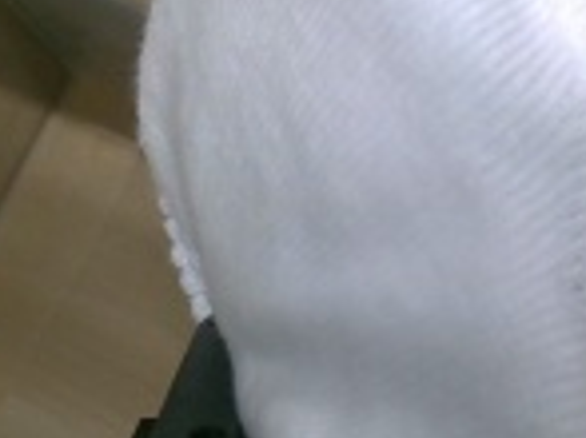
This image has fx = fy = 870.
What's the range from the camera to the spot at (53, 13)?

13.3 centimeters.

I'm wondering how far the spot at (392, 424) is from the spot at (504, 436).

0.8 centimeters.

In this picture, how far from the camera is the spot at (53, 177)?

16.5 centimeters.

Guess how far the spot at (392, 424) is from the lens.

6.2 centimeters.

